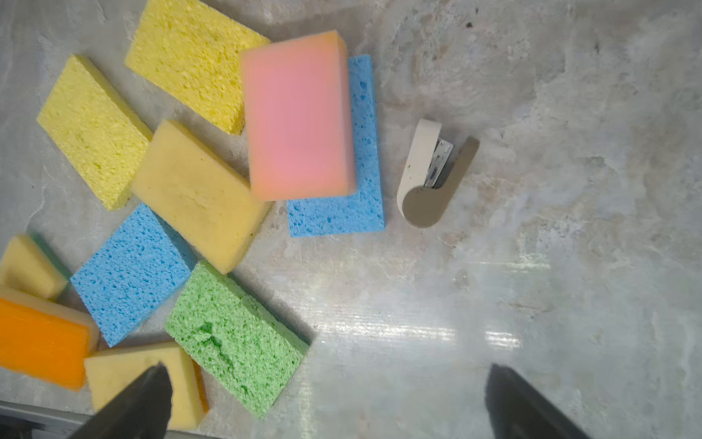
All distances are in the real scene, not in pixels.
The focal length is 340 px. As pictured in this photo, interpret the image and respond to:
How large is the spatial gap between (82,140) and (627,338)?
0.47m

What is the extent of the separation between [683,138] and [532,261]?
116 mm

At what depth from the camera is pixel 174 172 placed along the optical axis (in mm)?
282

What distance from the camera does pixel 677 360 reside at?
0.24 m

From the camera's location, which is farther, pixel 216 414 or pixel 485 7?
pixel 216 414

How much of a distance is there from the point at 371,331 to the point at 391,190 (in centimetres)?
10.9

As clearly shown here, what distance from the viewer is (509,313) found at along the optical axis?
258 mm

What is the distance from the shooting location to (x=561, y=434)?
72 millimetres

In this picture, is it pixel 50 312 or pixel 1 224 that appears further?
pixel 1 224

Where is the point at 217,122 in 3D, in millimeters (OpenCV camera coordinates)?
(-113, -76, 274)

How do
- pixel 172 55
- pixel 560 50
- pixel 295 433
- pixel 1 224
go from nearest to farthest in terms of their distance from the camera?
pixel 560 50 → pixel 172 55 → pixel 295 433 → pixel 1 224

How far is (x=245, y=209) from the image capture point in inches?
10.75

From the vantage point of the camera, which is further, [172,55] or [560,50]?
[172,55]

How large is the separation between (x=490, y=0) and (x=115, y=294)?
394 millimetres

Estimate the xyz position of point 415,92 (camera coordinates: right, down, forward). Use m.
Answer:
(0.047, -0.090, 0.252)

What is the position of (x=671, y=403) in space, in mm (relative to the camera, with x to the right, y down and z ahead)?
(211, 112, 244)

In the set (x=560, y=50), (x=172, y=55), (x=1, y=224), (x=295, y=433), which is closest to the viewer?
(x=560, y=50)

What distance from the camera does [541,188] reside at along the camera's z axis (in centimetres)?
24.3

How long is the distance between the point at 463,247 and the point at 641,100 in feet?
0.47

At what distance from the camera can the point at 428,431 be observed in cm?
28.2

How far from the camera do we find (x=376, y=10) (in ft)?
0.82

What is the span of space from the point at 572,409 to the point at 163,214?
34.6 cm

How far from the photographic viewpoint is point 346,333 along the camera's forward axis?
11.32 inches
